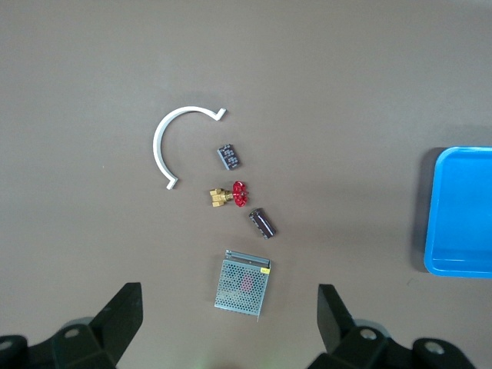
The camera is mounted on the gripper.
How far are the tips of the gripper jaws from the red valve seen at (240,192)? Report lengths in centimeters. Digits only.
42.4
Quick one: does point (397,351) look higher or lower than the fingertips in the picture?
lower
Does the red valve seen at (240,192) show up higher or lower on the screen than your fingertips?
higher
